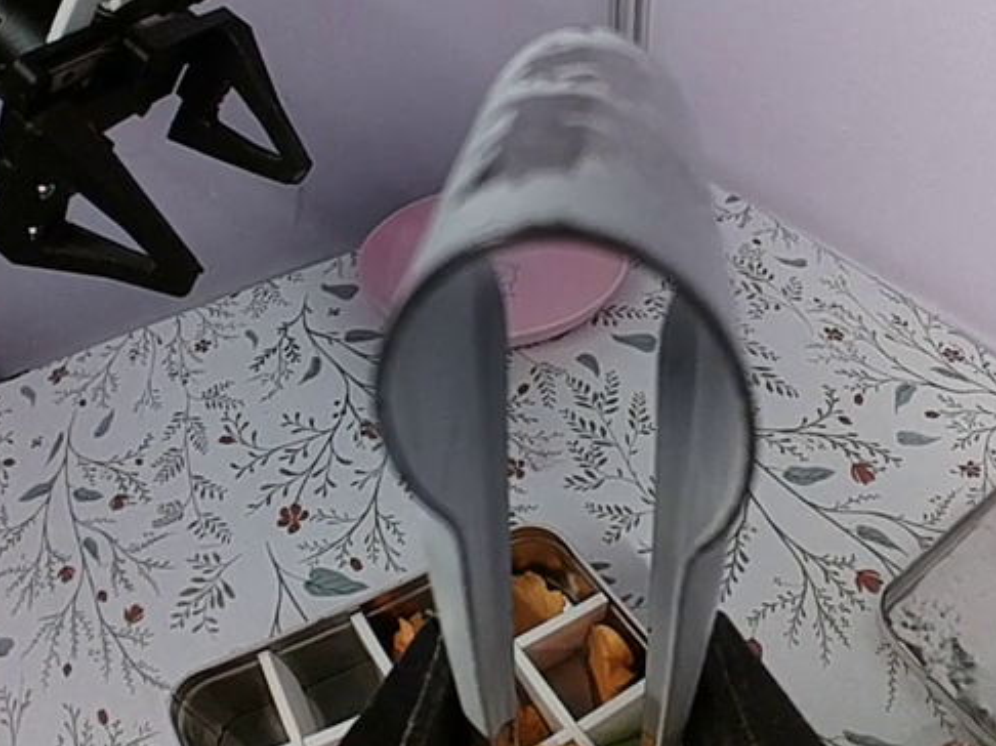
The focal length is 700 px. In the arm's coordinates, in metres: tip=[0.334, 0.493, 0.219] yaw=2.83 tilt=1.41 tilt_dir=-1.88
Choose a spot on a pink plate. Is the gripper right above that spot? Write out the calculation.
Pink plate: at (556, 281)
Going straight down, the gripper lands: below the image
Error right in the image: about -0.008 m
Error up in the image: about 0.379 m
Image right, in the arm's axes = (cos(yaw), sin(yaw)) = (cos(2.83), sin(2.83)) = (-0.952, 0.307)
Image up, in the arm's axes = (-sin(yaw), cos(yaw)) = (-0.307, -0.952)
Move = error right * image right + error up * image up = -0.008 * (-0.952, 0.307) + 0.379 * (-0.307, -0.952) = (-0.109, -0.363) m
Target = tip + move = (0.334, 0.493) + (-0.109, -0.363) = (0.225, 0.130) m
Length of the move = sqrt((-0.109)^2 + (-0.363)^2) = 0.379 m
Lined up (within 0.02 m)? 0.379 >= 0.02, so no
